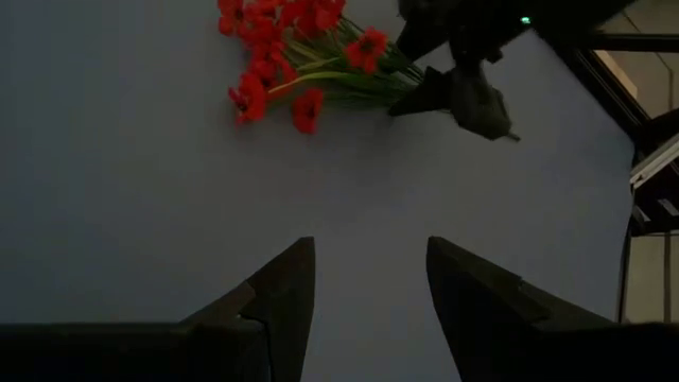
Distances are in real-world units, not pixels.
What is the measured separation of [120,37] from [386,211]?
0.800ft

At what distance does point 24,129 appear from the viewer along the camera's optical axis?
0.658 feet

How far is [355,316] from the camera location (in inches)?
10.22

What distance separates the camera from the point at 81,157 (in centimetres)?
20.9

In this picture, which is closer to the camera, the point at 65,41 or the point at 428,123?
the point at 65,41

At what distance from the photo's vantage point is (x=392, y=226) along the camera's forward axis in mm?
302

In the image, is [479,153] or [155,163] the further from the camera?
[479,153]

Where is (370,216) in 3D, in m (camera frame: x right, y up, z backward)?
(0.025, -0.019, -0.295)

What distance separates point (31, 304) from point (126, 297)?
42mm

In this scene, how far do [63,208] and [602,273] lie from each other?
1.829ft

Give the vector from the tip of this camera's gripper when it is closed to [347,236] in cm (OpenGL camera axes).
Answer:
(-0.6, -1.5, -16.9)

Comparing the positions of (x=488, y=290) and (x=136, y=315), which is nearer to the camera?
(x=488, y=290)

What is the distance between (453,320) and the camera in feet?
0.280

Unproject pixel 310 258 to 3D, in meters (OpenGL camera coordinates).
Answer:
(-0.008, -0.017, -0.092)

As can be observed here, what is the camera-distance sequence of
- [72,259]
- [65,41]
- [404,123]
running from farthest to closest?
[404,123]
[65,41]
[72,259]

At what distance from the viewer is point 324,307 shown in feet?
0.821

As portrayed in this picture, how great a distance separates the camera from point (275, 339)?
0.063 metres

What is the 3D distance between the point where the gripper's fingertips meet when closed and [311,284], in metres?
0.024

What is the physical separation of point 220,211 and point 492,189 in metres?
0.294

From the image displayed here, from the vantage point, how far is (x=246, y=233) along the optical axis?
24.1 centimetres

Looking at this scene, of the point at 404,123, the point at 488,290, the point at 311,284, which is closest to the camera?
the point at 488,290

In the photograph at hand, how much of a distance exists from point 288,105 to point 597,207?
0.460 metres

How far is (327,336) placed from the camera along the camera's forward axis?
24.5cm

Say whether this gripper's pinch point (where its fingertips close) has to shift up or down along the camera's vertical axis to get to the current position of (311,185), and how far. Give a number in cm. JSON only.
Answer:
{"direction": "up", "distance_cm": 2.6}

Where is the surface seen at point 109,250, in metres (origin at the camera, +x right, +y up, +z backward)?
(-0.137, -0.033, -0.201)

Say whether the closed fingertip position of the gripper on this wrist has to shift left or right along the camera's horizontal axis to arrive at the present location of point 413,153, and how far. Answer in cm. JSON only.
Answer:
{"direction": "right", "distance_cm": 6.1}

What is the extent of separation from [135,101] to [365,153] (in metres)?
0.184
